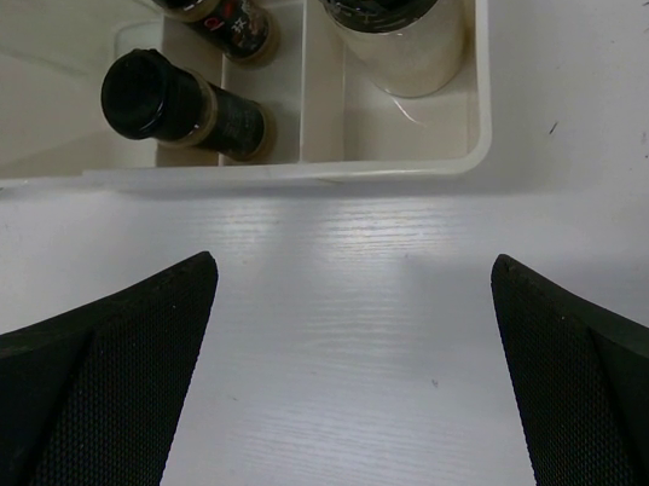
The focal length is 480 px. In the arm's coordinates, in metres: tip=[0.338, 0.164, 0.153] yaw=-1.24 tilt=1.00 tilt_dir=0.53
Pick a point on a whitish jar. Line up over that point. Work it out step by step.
Whitish jar: pixel (397, 32)
Where the gripper would land: (433, 258)
Offset right in the picture ≈ 0.003 m
Offset up in the picture ≈ 0.097 m
Picture right, in the arm's axes = (cos(yaw), sin(yaw)) = (cos(-1.24), sin(-1.24)) = (0.325, -0.946)
Picture up, in the arm's axes = (-sin(yaw), cos(yaw)) = (0.946, 0.325)
Move = offset right × picture right + offset up × picture up = 0.003 × (0.325, -0.946) + 0.097 × (0.946, 0.325) = (0.093, 0.029) m
Target = tip + move = (0.338, 0.164) + (0.093, 0.029) = (0.431, 0.193) m
Distance to move = √(0.093² + 0.029²) = 0.097 m
Lined up to begin with (within 0.02 m)? 0.097 ≥ 0.02, so no
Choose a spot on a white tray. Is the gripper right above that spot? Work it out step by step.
White tray: pixel (482, 75)
Where the gripper would land: (433, 258)
Offset right in the picture ≈ 0.038 m
Offset up in the picture ≈ 0.074 m
Picture right, in the arm's axes = (cos(yaw), sin(yaw)) = (cos(-1.24), sin(-1.24)) = (0.325, -0.946)
Picture up, in the arm's axes = (-sin(yaw), cos(yaw)) = (0.946, 0.325)
Move = offset right × picture right + offset up × picture up = 0.038 × (0.325, -0.946) + 0.074 × (0.946, 0.325) = (0.082, -0.012) m
Target = tip + move = (0.338, 0.164) + (0.082, -0.012) = (0.420, 0.152) m
Distance to move = √(0.082² + (-0.012)²) = 0.083 m
Lined up (within 0.02 m)? 0.083 ≥ 0.02, so no
